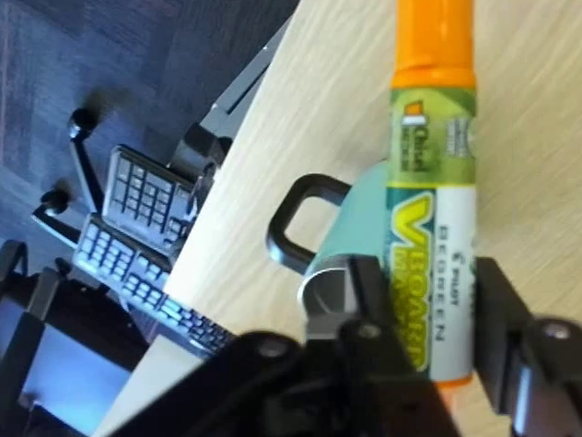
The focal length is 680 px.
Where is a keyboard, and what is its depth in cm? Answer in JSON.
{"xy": [115, 259], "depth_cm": 94.9}
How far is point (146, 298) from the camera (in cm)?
98.1
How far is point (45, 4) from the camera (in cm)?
150.3
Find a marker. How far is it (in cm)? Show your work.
Location: (435, 81)
Edges: (387, 156), (473, 157)
Span in the image = √((473 - 387)² + (157 - 156)²) = 86 px
Actual span ≈ 1.9 cm
Depth = focal length · actual span / span in the image = 680 · 1.9 / 86 = 15.0 cm
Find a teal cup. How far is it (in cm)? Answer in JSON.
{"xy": [353, 238], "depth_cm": 41.2}
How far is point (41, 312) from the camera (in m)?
1.348
